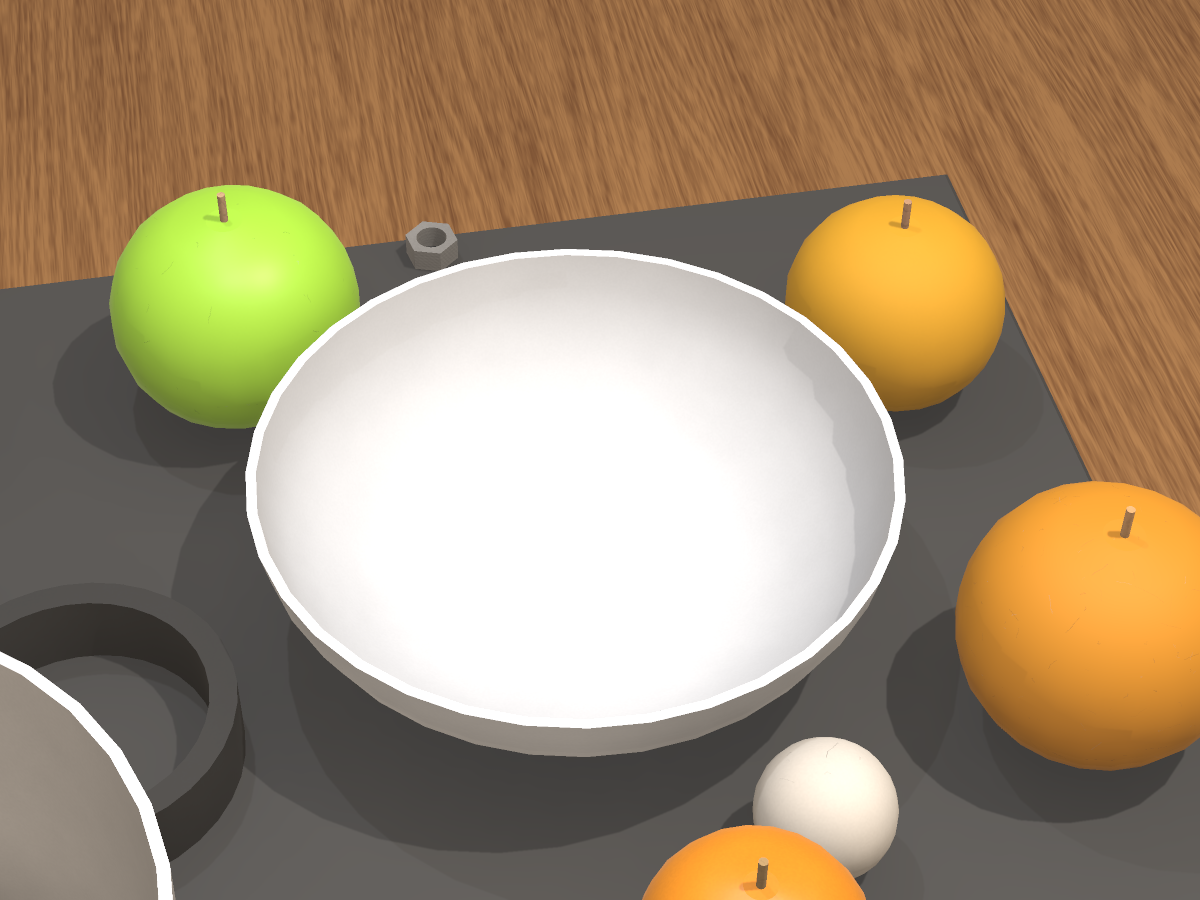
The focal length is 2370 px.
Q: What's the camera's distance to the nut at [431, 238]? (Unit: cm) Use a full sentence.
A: The depth at the nut at [431, 238] is 84 centimeters.
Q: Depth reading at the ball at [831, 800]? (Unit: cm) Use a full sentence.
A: From where the picture was taken, the ball at [831, 800] is about 63 centimeters away.
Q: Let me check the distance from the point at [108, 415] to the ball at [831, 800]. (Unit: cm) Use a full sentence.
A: The point at [108, 415] and the ball at [831, 800] are 29 centimeters apart.
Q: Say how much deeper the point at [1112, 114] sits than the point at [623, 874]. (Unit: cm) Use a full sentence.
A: Measured from the camera, the point at [1112, 114] sits behind the point at [623, 874] by 138 centimeters.
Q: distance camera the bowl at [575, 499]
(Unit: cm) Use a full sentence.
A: The range from the camera to the bowl at [575, 499] is 75 centimeters.
